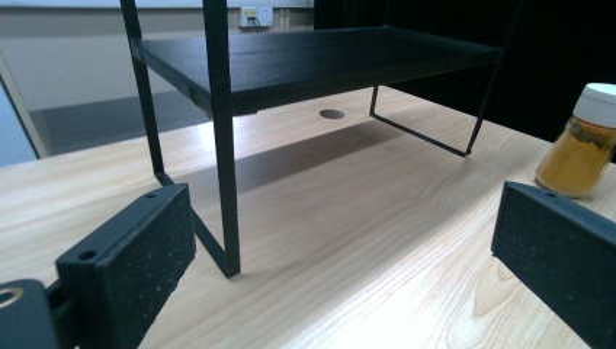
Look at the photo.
Q1. What's the distance to pixel x=355, y=32 from the camera position?
A1. About 49.2 centimetres from the camera.

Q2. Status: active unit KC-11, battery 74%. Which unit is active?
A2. The active unit is KC-11.

Q3. depth of the rack leg at x=225, y=181
A3. About 24.7 centimetres from the camera.

Q4. At what distance from the camera does the jar at x=584, y=146 appear?
A4. Approximately 45.5 centimetres.

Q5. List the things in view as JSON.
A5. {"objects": ["black rack", "jar with white lid", "wooden table", "gripper jaws", "wall socket", "round hole in table"]}

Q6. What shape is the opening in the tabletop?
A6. The opening in the tabletop is round.

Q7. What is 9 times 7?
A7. It's 63.

Q8. Now find how far pixel x=238, y=67 is from the jar at x=584, y=146.
A8. My estimate is 49.9 centimetres.

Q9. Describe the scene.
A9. A black rack with thin legs stands on a light wood-grain table, with a white-lidded jar of yellowish-brown contents to the right. Two dark gripper jaws reach in from the left and right edges. Behind the table are a pale wall with a socket and a dark area.

